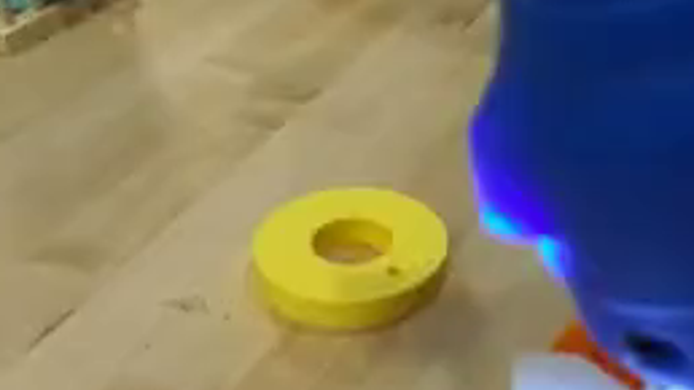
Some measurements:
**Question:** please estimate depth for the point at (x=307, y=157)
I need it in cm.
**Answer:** 55.0

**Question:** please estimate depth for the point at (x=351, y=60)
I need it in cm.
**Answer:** 64.8

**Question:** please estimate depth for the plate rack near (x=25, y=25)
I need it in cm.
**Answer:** 67.7

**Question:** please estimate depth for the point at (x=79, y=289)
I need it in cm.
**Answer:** 46.2

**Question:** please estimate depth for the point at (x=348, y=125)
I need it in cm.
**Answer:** 57.7

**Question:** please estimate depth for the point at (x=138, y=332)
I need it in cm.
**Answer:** 43.6

